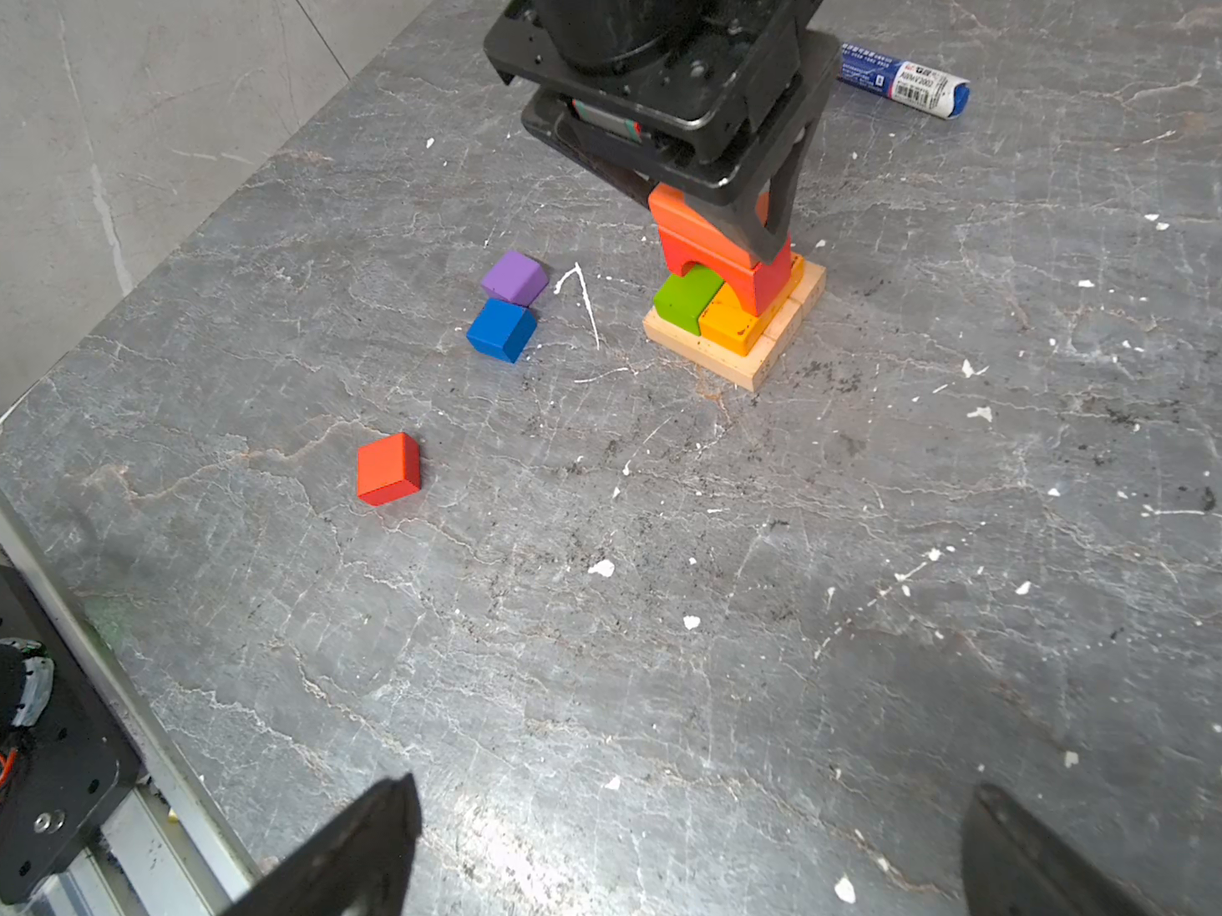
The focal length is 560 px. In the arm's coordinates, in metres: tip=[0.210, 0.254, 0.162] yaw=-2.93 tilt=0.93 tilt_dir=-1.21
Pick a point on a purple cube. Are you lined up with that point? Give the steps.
Purple cube: at (514, 278)
Going straight down, the gripper lands at: (754, 788)
Error right in the picture: about -0.131 m
Error up in the picture: about 0.264 m
Picture right, in the arm's axes = (cos(yaw), sin(yaw)) = (cos(-2.93), sin(-2.93)) = (-0.978, -0.210)
Picture up, in the arm's axes = (-sin(yaw), cos(yaw)) = (0.210, -0.978)
Move = error right * picture right + error up * picture up = -0.131 * (-0.978, -0.210) + 0.264 * (0.210, -0.978) = (0.184, -0.231) m
Goal = tip + move = (0.210, 0.254) + (0.184, -0.231) = (0.394, 0.023) m
Distance to move = sqrt(0.184^2 + (-0.231)^2) = 0.295 m
Lined up (within 0.02 m)? 0.295 >= 0.02, so no
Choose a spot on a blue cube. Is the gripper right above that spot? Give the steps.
Blue cube: at (502, 330)
Going straight down, the gripper lands at: (754, 788)
Error right in the picture: about -0.135 m
Error up in the picture: about 0.227 m
Picture right, in the arm's axes = (cos(yaw), sin(yaw)) = (cos(-2.93), sin(-2.93)) = (-0.978, -0.210)
Picture up, in the arm's axes = (-sin(yaw), cos(yaw)) = (0.210, -0.978)
Move = error right * picture right + error up * picture up = -0.135 * (-0.978, -0.210) + 0.227 * (0.210, -0.978) = (0.180, -0.194) m
Goal = tip + move = (0.210, 0.254) + (0.180, -0.194) = (0.390, 0.060) m
Distance to move = sqrt(0.180^2 + (-0.194)^2) = 0.265 m
Lined up (within 0.02 m)? 0.265 >= 0.02, so no
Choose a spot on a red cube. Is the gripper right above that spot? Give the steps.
Red cube: at (389, 468)
Going straight down, the gripper lands at: (754, 788)
Error right in the picture: about -0.191 m
Error up in the picture: about 0.148 m
Picture right, in the arm's axes = (cos(yaw), sin(yaw)) = (cos(-2.93), sin(-2.93)) = (-0.978, -0.210)
Picture up, in the arm's axes = (-sin(yaw), cos(yaw)) = (0.210, -0.978)
Move = error right * picture right + error up * picture up = -0.191 * (-0.978, -0.210) + 0.148 * (0.210, -0.978) = (0.218, -0.105) m
Goal = tip + move = (0.210, 0.254) + (0.218, -0.105) = (0.428, 0.149) m
Distance to move = sqrt(0.218^2 + (-0.105)^2) = 0.242 m
Lined up (within 0.02 m)? 0.242 >= 0.02, so no
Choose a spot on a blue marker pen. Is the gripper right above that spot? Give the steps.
Blue marker pen: at (900, 75)
Going straight down, the gripper lands at: (754, 788)
Error right in the picture: about 0.113 m
Error up in the picture: about 0.370 m
Picture right, in the arm's axes = (cos(yaw), sin(yaw)) = (cos(-2.93), sin(-2.93)) = (-0.978, -0.210)
Picture up, in the arm's axes = (-sin(yaw), cos(yaw)) = (0.210, -0.978)
Move = error right * picture right + error up * picture up = 0.113 * (-0.978, -0.210) + 0.370 * (0.210, -0.978) = (-0.033, -0.386) m
Goal = tip + move = (0.210, 0.254) + (-0.033, -0.386) = (0.177, -0.132) m
Distance to move = sqrt((-0.033)^2 + (-0.386)^2) = 0.387 m
Lined up (within 0.02 m)? 0.387 >= 0.02, so no
